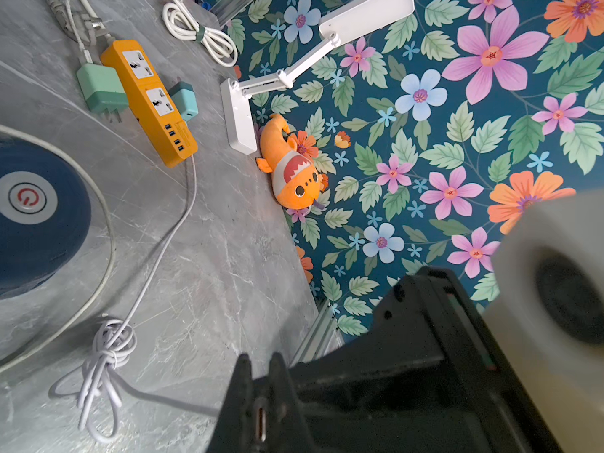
* **the orange power strip grasp width:** 54 millimetres
* **the orange power strip depth (from camera):** 372 millimetres
